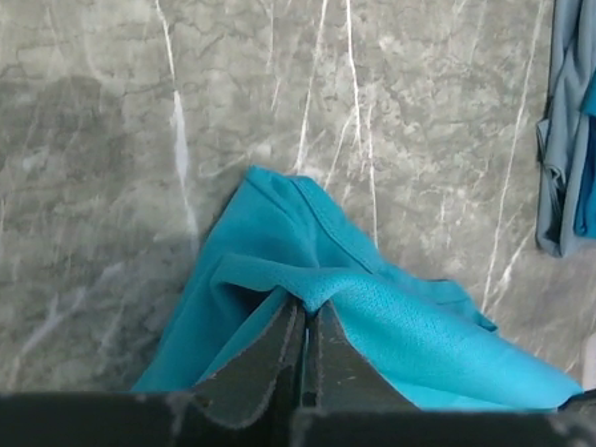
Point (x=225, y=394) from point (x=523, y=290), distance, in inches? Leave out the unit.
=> 15.1
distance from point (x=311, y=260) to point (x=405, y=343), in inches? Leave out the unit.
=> 2.3
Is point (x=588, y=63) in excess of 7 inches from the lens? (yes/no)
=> Yes
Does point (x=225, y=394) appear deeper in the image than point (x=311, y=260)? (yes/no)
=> No
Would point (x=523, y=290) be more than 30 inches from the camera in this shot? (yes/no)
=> No
